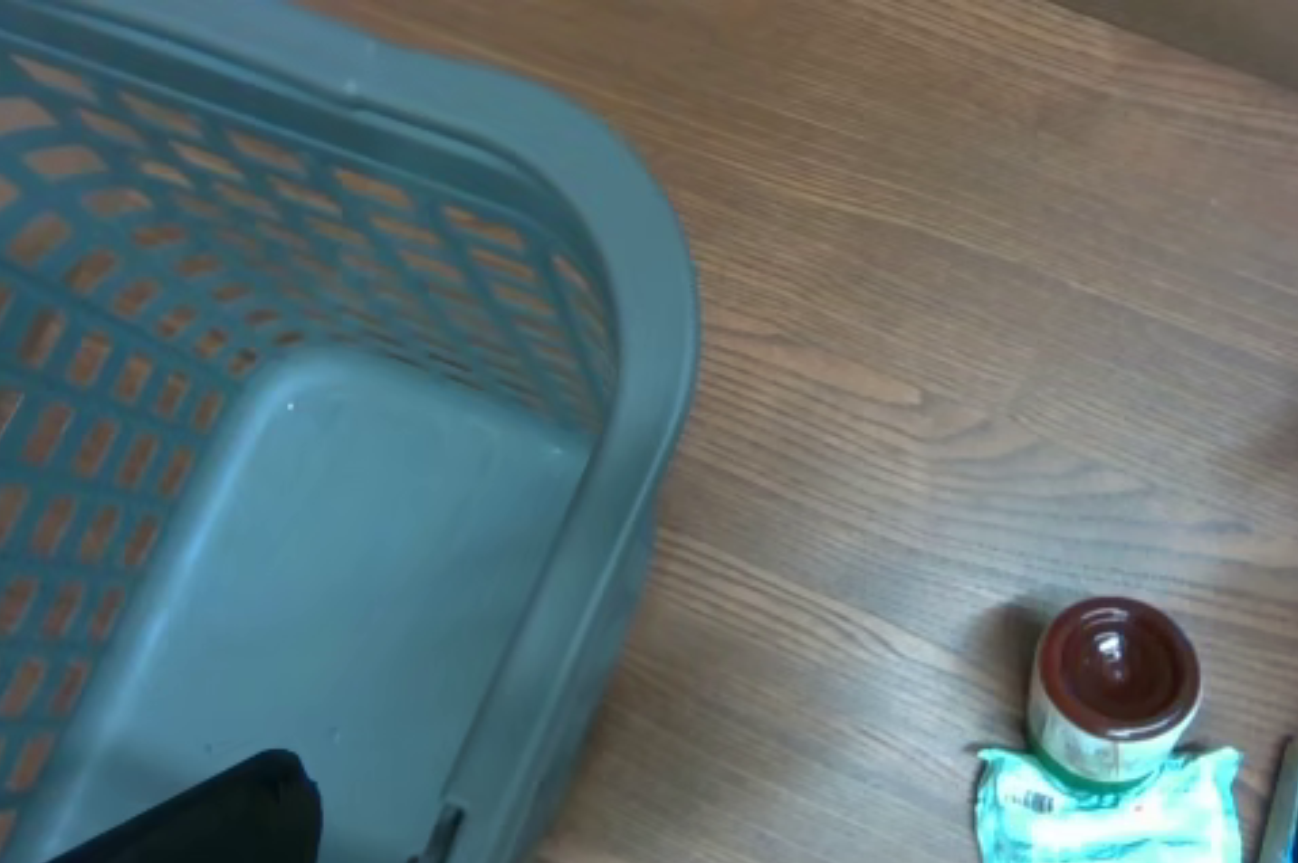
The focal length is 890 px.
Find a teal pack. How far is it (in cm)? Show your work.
Location: (1147, 837)
Endpoints: (978, 831), (1236, 831)
Size in pixels = 1236 - 978 = 258 px
Actual size ≈ 11.8 cm
Depth = focal length · actual size / size in pixels = 890 · 11.8 / 258 = 40.7 cm
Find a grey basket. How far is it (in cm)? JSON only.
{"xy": [302, 308], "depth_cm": 40.5}
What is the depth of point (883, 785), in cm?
44.4
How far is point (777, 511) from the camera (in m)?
0.470
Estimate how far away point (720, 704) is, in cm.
45.2
